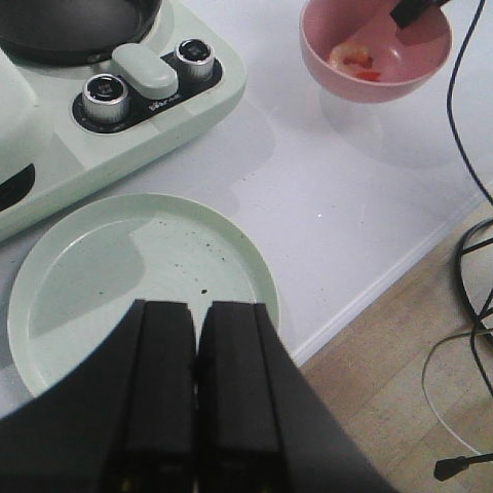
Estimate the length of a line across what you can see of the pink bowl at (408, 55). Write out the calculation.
Physical span ≈ 13.8 cm
Edge pixels: (302, 51), (449, 51)
Span in pixels = 449 − 302 = 147 px
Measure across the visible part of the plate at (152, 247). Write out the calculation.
Physical span ≈ 18.1 cm
Edge pixels: (8, 314), (253, 244)
Span in pixels = √((253 − 8)² + (314 − 244)²) = 255 px
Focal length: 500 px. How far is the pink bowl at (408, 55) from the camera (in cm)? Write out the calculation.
Depth = focal length × physical span ÷ span in pixels = 500 × 13.8 ÷ 147 = 46.9 cm
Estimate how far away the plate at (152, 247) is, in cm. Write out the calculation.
Depth = focal length × physical span ÷ span in pixels = 500 × 18.1 ÷ 255 = 35.5 cm
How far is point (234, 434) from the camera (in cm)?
7.2
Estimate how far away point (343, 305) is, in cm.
39.0
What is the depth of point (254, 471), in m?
0.070
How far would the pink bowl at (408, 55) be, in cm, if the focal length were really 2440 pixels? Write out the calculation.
Depth = focal length × physical span ÷ span in pixels = 2440 × 13.8 ÷ 147 = 229.1 cm
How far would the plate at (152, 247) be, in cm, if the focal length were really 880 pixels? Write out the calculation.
Depth = focal length × physical span ÷ span in pixels = 880 × 18.1 ÷ 255 = 62.5 cm
